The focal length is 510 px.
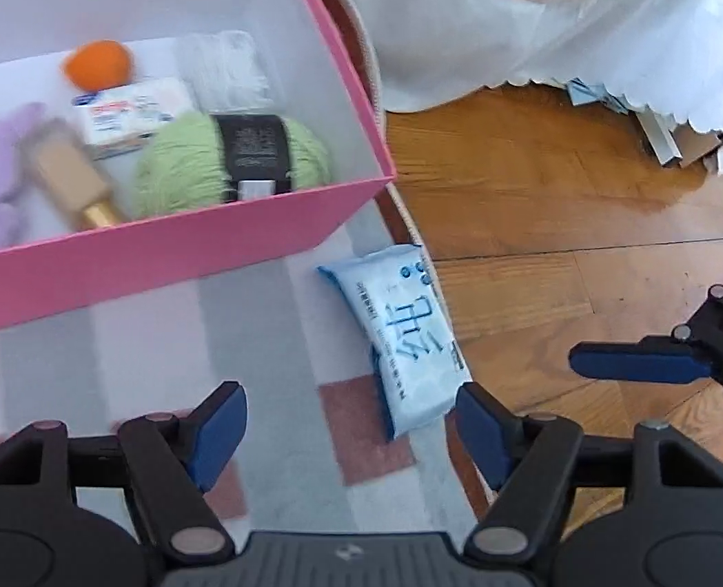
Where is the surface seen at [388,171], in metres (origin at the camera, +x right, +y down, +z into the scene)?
(0.015, -0.067, 0.277)

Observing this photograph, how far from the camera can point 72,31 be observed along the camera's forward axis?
0.979 ft

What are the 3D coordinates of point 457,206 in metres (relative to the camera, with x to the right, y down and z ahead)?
(0.088, -0.079, 0.459)

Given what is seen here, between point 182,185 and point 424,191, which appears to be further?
point 424,191

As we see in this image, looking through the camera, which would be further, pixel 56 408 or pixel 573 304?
pixel 573 304

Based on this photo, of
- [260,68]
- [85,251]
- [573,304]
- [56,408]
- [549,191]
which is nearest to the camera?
[85,251]

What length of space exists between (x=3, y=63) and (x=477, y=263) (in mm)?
425

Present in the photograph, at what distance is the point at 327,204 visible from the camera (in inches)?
10.82

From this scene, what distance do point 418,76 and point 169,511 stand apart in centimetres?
43.3

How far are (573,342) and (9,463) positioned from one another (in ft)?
1.56

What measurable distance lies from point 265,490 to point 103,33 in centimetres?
34.3

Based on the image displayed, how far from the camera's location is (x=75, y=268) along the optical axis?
0.21 m

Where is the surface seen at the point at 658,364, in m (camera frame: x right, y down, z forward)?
(0.115, 0.028, 0.174)

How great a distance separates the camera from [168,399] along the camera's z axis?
0.935ft

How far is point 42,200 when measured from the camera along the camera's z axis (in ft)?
0.92

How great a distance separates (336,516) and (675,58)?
23.27 inches

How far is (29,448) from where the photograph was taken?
7.9cm

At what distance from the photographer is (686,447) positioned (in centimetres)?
7.9

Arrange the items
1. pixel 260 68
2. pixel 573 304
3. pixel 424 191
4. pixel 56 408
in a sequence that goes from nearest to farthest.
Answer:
1. pixel 56 408
2. pixel 260 68
3. pixel 424 191
4. pixel 573 304

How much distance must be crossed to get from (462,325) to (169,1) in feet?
1.11

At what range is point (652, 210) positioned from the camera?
0.65 m

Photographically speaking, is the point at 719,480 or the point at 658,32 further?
the point at 658,32

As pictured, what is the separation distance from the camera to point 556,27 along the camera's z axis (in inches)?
15.73
